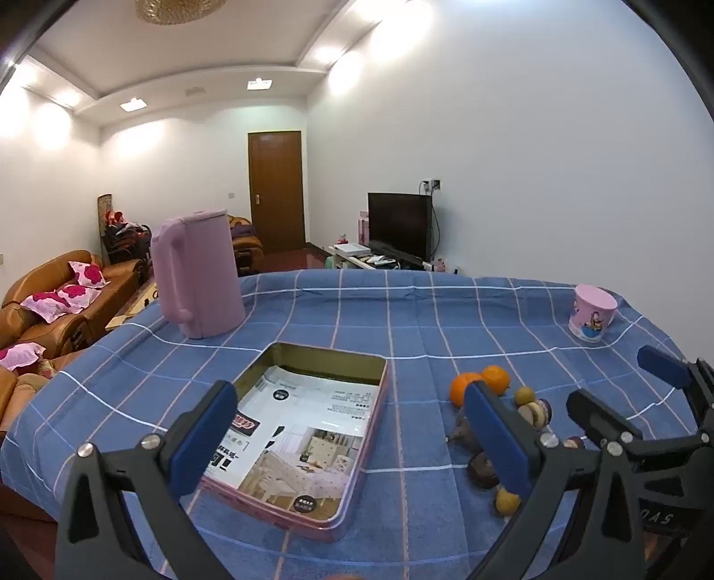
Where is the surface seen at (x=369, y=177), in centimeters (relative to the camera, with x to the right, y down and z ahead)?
(19.2, -122.3, 241.4)

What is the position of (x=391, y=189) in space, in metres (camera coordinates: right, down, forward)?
(0.355, -0.969, 2.130)

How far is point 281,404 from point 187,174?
436.6cm

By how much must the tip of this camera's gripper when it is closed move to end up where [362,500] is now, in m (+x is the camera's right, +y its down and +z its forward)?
(0.011, 0.126, 0.052)

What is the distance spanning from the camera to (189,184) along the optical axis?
3.34 metres

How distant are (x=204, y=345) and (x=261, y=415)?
20.7 centimetres

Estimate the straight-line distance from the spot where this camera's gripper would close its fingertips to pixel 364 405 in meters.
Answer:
0.18

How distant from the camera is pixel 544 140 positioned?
848mm

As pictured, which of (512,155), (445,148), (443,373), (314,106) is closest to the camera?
(443,373)

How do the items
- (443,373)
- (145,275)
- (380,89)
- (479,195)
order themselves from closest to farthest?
(443,373) → (479,195) → (380,89) → (145,275)

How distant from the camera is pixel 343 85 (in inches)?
94.96

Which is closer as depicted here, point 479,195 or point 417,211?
point 479,195

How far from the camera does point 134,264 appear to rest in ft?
8.35

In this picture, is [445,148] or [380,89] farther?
[380,89]

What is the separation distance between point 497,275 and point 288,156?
12.602 ft

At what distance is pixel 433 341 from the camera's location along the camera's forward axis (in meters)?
0.41

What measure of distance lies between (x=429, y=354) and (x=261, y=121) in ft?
14.99

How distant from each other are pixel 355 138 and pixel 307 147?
1798 mm

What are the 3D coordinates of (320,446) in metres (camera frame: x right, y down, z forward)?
(-0.028, 0.137, 0.238)

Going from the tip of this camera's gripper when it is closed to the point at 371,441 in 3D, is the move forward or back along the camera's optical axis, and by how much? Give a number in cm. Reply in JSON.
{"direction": "forward", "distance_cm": 9.0}

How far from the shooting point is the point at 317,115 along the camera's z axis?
128.52 inches

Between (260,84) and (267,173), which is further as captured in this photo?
(267,173)

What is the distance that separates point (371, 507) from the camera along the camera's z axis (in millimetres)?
176

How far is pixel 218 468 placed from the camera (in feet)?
0.66

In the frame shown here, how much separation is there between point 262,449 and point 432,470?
6.38 inches

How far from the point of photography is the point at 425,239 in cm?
167.7

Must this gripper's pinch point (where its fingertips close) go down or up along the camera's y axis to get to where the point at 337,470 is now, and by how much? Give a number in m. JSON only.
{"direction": "down", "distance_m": 0.113}
